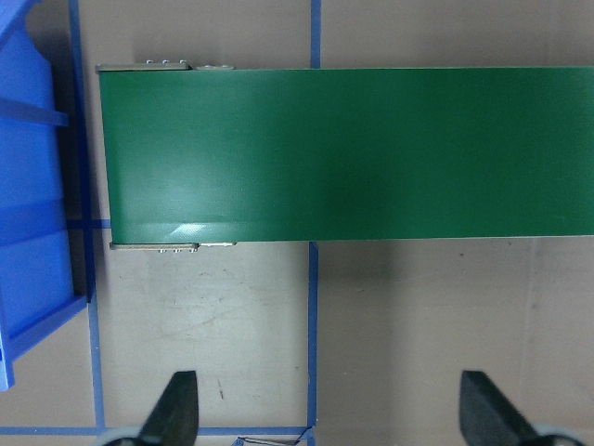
From this vantage point, how far off is the spot at (x=255, y=315)?
approx. 46.9cm
Between the spot at (x=307, y=267) and the spot at (x=455, y=168), what's the distance?
approx. 18.0cm
Range to the spot at (x=307, y=267)?
approx. 46.2cm
